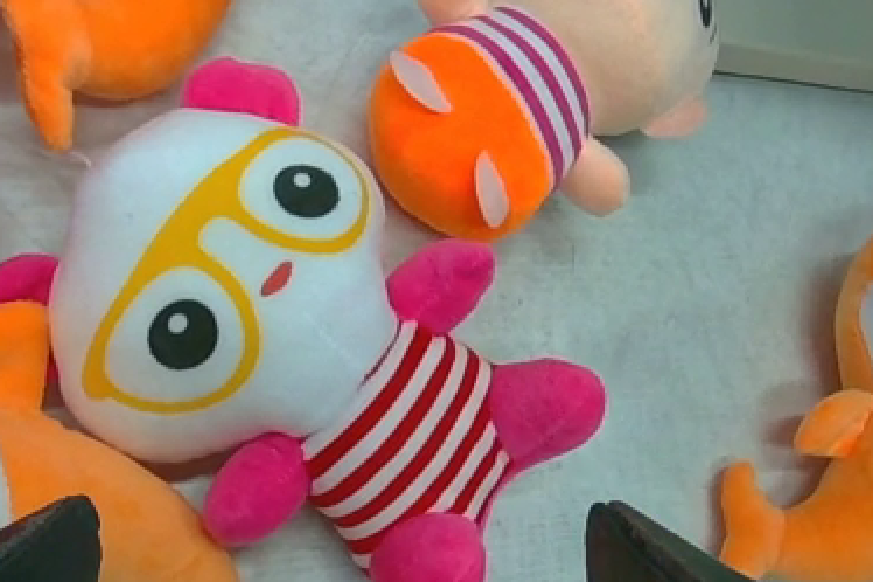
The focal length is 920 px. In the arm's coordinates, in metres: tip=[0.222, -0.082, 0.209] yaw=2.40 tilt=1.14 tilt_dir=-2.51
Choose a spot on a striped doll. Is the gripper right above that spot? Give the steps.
Striped doll: pixel (584, 33)
Going straight down, the gripper lands at: (181, 561)
Error right in the image ≈ 0.135 m
Error up in the image ≈ 0.200 m
Image right, in the arm's axes = (cos(yaw), sin(yaw)) = (cos(2.40), sin(2.40)) = (-0.737, 0.675)
Image up, in the arm's axes = (-sin(yaw), cos(yaw)) = (-0.675, -0.737)
Move = error right × image right + error up × image up = 0.135 × (-0.737, 0.675) + 0.200 × (-0.675, -0.737) = (-0.234, -0.056) m
Goal = tip + move = (0.222, -0.082) + (-0.234, -0.056) = (-0.012, -0.138) m
Length of the move = √((-0.234)² + (-0.056)²) = 0.241 m
Lined up (within 0.02 m)? 0.241 ≥ 0.02, so no
